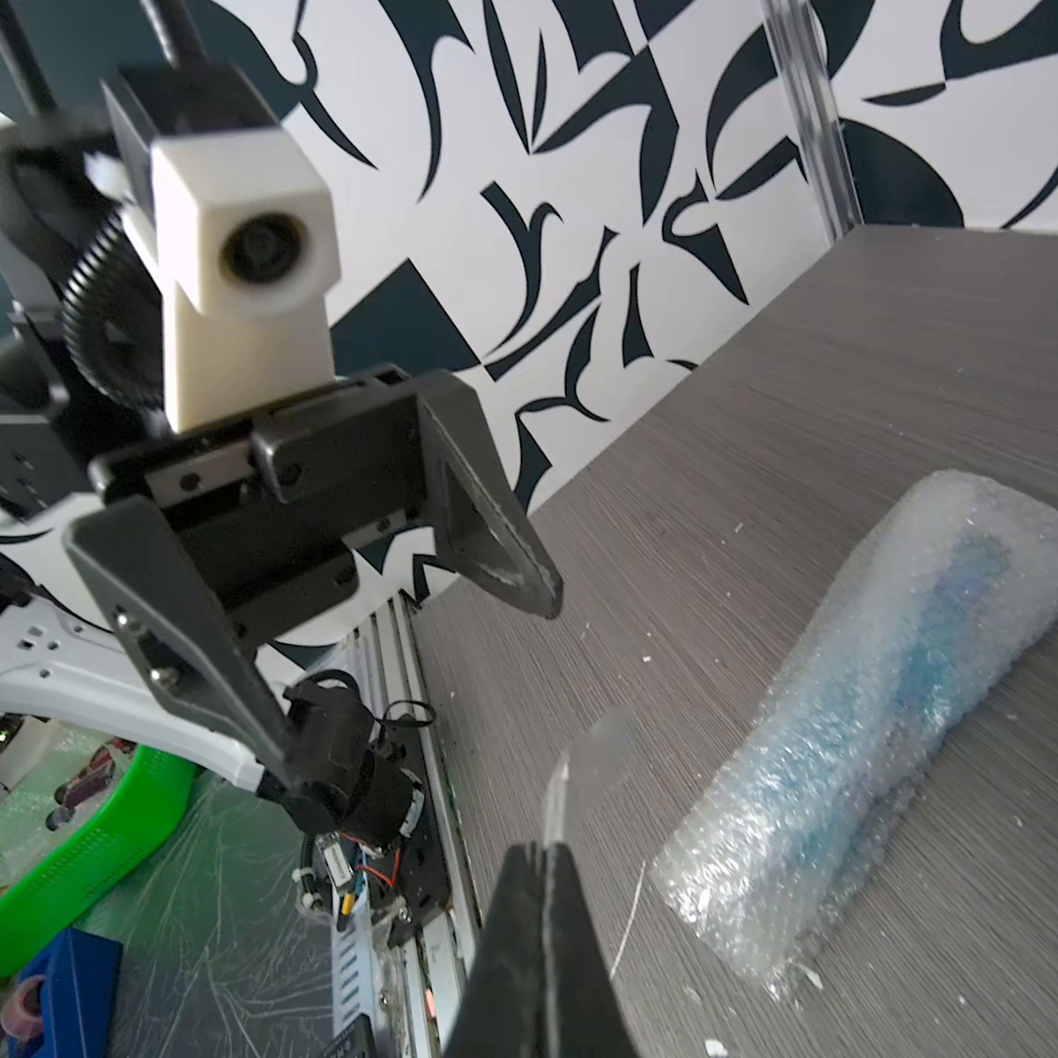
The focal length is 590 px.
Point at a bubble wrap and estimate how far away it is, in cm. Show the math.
Location: (960, 578)
Edge pixels: (697, 934), (1026, 495)
Span in pixels = sqrt((1026 - 697)**2 + (934 - 495)**2) = 549 px
Real span ~ 29.4 cm
Distance = focal length * real span / span in pixels = 590 * 29.4 / 549 = 31.6 cm
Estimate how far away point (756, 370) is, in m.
0.660
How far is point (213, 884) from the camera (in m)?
0.630
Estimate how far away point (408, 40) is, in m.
0.552
